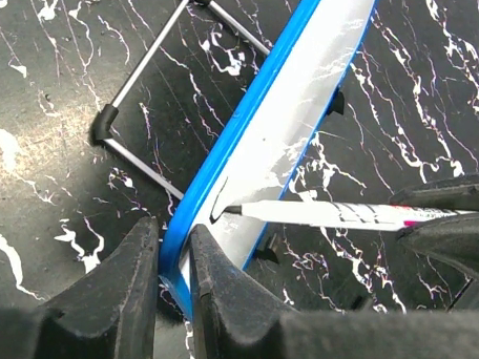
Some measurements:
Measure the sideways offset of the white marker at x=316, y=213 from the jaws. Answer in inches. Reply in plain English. That's 2.2 in right.
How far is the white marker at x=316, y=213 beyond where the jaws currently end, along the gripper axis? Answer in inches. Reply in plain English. 0.8 in or so.
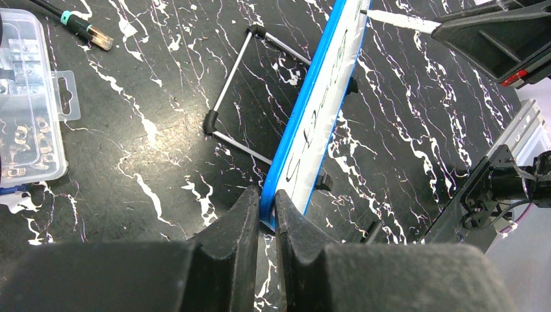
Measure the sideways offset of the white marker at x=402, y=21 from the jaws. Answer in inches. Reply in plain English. That's 4.9 in right.
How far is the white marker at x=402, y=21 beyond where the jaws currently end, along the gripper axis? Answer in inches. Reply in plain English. 7.2 in or so.
